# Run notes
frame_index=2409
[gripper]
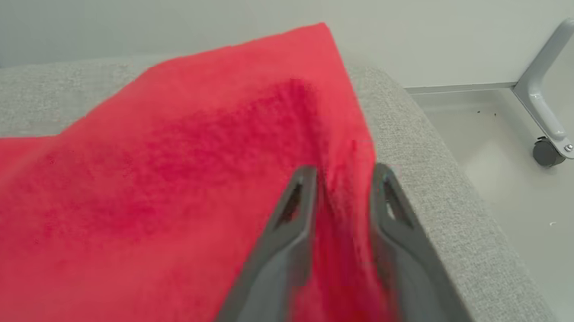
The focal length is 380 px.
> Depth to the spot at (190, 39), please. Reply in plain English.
As far as I can tell, the spot at (190, 39) is 56.6 centimetres from the camera.
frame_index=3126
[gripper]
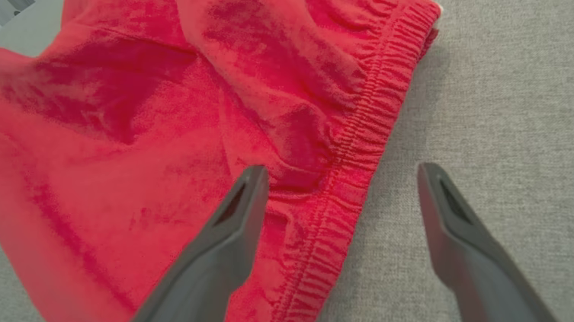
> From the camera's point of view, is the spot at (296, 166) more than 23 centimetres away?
no
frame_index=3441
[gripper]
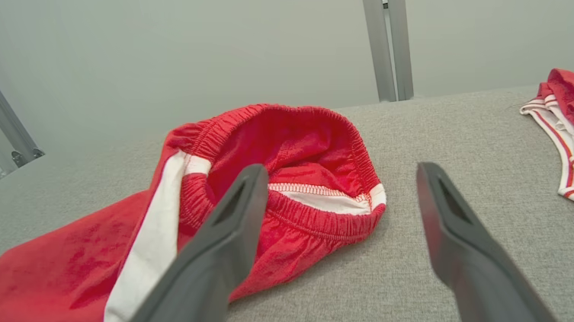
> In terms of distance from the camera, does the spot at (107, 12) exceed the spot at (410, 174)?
yes
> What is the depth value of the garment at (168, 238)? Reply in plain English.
The camera is separated from the garment at (168, 238) by 21.7 centimetres.
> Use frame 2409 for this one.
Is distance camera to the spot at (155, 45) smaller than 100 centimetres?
yes
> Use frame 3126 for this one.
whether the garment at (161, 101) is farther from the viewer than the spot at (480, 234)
yes
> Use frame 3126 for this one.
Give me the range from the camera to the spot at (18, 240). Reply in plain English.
The spot at (18, 240) is at a depth of 19.0 centimetres.
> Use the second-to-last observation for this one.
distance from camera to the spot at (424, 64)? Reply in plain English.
The camera depth at the spot at (424, 64) is 18.9 centimetres.
